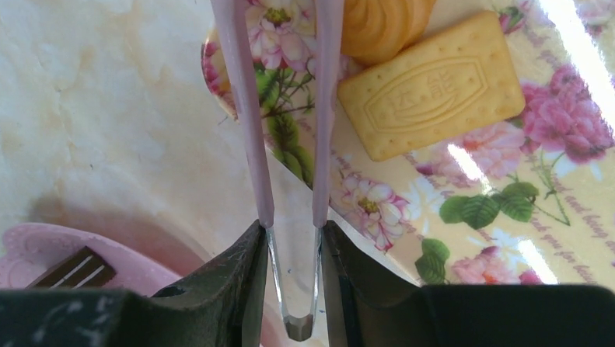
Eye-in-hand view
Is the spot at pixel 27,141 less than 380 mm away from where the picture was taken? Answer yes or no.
Yes

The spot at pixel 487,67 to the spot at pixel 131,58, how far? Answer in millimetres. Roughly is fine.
152

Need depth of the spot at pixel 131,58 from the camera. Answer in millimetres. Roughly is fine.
159

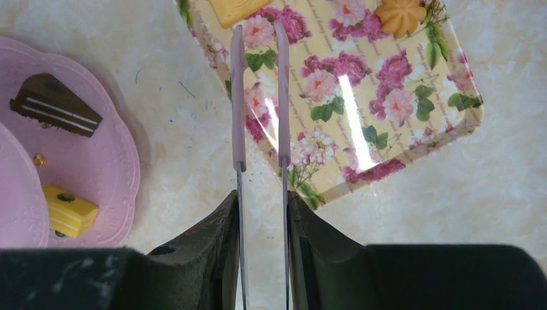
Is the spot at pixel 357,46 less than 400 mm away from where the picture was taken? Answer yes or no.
Yes

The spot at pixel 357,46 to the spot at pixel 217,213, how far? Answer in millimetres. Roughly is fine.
232

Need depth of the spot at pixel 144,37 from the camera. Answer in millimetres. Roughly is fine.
287

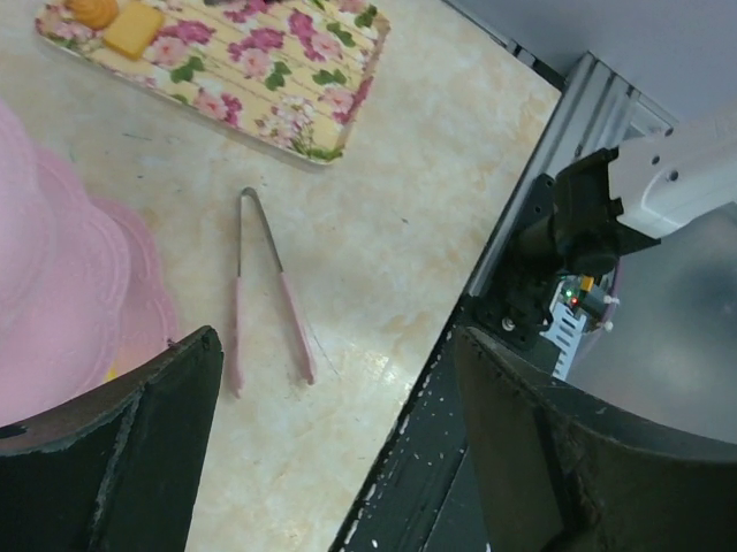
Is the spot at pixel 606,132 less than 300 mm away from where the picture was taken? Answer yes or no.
No

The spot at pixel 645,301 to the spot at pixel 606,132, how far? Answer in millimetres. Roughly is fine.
212

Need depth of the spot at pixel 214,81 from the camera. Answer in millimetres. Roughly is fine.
465

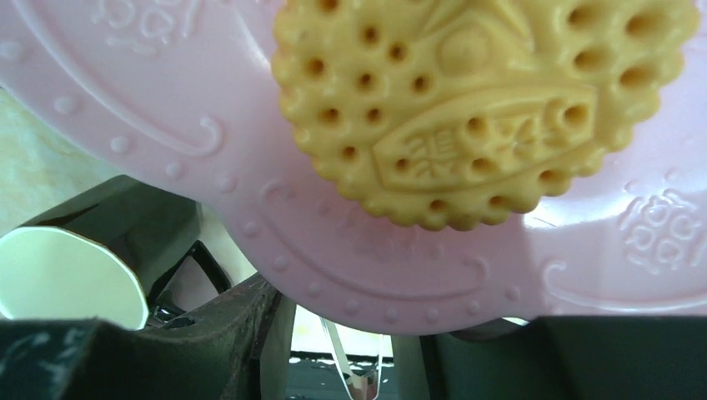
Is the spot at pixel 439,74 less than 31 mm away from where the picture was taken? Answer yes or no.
No

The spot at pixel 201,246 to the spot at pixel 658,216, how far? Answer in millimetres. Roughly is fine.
256

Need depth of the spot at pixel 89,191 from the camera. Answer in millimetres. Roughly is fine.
218

